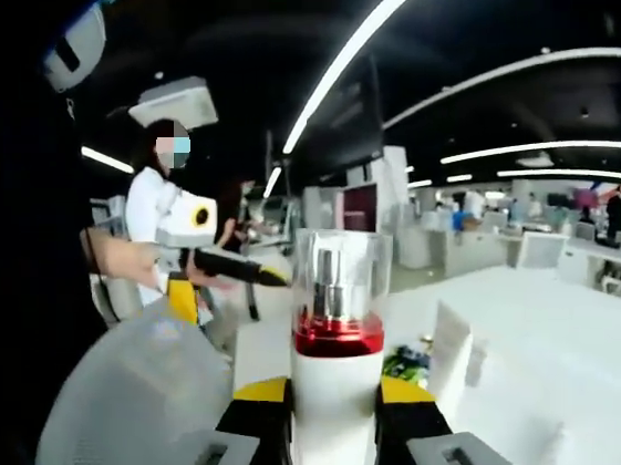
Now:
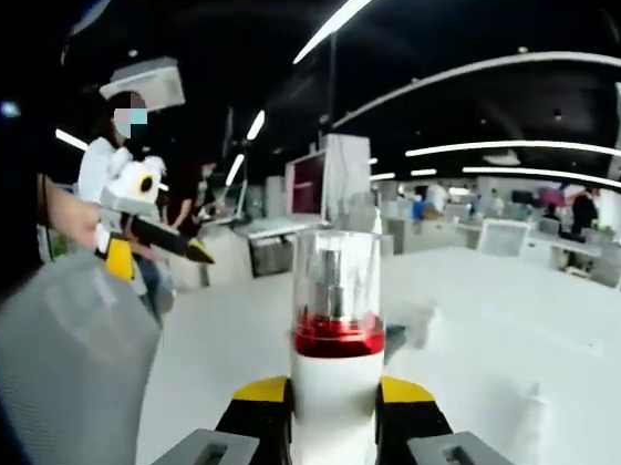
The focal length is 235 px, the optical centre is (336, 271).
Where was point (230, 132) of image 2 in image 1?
[270, 149]
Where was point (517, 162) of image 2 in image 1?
[550, 163]
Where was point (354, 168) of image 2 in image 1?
[392, 178]
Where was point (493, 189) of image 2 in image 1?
[529, 193]
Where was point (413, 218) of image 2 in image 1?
[454, 230]
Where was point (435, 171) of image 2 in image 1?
[471, 176]
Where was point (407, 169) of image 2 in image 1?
[444, 176]
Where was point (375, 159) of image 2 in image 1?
[412, 168]
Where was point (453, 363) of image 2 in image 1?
[497, 400]
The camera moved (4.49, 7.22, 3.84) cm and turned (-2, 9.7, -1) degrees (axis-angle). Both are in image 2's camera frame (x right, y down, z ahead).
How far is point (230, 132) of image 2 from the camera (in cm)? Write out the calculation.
Same point in image 1: (270, 149)
Lens distortion: too large to triangulate
Estimated depth: about 121.9 cm
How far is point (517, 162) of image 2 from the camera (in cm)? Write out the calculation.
Same point in image 1: (550, 163)
Lens distortion: too large to triangulate
Estimated depth: about 347.1 cm
